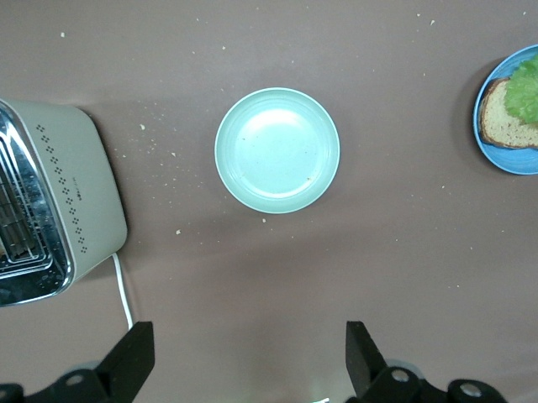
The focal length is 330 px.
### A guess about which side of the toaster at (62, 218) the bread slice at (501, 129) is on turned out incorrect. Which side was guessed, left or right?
left

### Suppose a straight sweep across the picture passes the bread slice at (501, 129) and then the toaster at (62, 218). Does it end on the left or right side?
left

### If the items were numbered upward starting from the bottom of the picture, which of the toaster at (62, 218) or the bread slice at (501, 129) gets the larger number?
the bread slice

